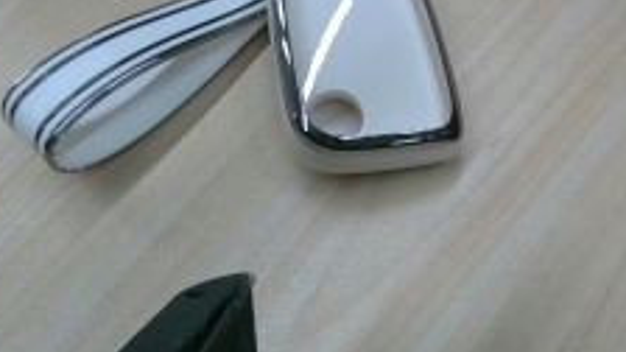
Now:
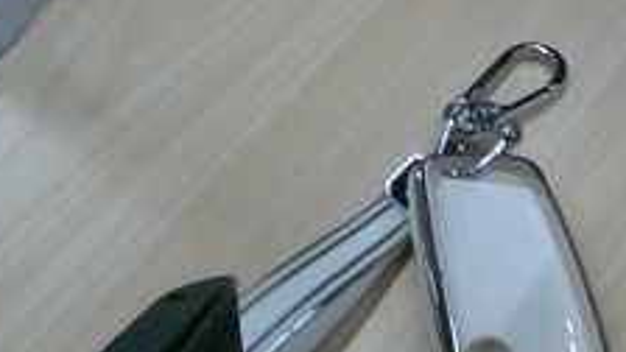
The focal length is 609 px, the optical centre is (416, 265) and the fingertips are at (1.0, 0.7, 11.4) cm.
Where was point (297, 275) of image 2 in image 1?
[142, 28]
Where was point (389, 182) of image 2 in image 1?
out of view
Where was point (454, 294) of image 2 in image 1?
[302, 50]
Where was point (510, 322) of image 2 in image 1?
[360, 80]
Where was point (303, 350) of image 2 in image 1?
[152, 119]
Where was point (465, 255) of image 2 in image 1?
[317, 14]
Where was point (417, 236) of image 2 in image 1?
out of view
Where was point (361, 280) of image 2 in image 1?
[214, 47]
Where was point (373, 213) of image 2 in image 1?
out of view
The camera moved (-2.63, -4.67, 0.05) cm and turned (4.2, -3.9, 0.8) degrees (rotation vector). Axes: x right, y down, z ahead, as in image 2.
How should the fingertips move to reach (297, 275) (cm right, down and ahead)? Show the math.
Match in image 1: (142, 28)
Lens distortion: small
With the camera's turn undone = (142, 28) rotated by (-4.2, 3.9, -0.8) degrees = (194, 87)
Disparity in y = 87 − 275 = -188 px
Pixels from centre = 87 − 265 = -178 px
Depth = (focal length × move down − pixels from centre × move ahead) ÷ disparity = (609 × (-4.67) − (-178) × 0.05) ÷ (-188) = (-2844.03 − (-8.9)) ÷ (-188) = -2835.13 ÷ (-188) = 15.1 cm
Right of the camera = (x − centre x) × depth ÷ focal length = (297 − 416) × 15.1 ÷ 609 = -3.0 cm
Down from the camera = (y − centre y) × depth ÷ focal length = (275 − 265) × 15.1 ÷ 609 = 0.2 cm
From the fingertips = (right, down, depth) − fingertips = (-3.0, 0.2, 15.1) − (1.0, 0.7, 11.4) = (-4.0, -0.5, 3.7) cm
If I closed now, would that point be between the fingertips? no
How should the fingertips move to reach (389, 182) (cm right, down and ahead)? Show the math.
Match in image 1: out of view, so can't triangulate
Estimated depth ≈ 16.9 cm
Right of the camera = (x − centre x) × depth ÷ focal length = (389 − 416) × 16.9 ÷ 609 = -0.7 cm
Down from the camera = (y − centre y) × depth ÷ focal length = (182 − 265) × 16.9 ÷ 609 = -2.3 cm
From the fingertips = (right, down, depth) − fingertips = (-0.7, -2.3, 16.9) − (1.0, 0.7, 11.4) = (-1.7, -3.0, 5.5) cm
If I closed now, would that point be between the fingertips? no
